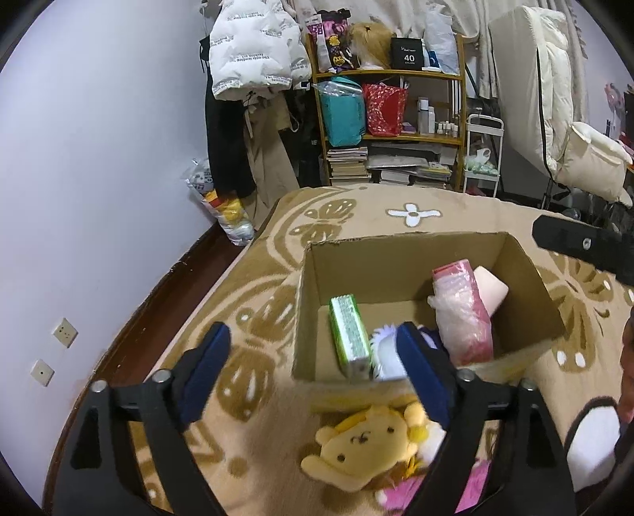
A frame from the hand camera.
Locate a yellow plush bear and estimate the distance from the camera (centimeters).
(x=363, y=444), 15.2 centimetres

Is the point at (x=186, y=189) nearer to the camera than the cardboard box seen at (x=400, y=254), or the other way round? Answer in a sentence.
In the comparison between the cardboard box seen at (x=400, y=254) and the point at (x=186, y=189), the closer to the camera is the cardboard box seen at (x=400, y=254).

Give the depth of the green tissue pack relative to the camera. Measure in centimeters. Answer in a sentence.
The green tissue pack lies at roughly 21.7 centimetres from the camera.

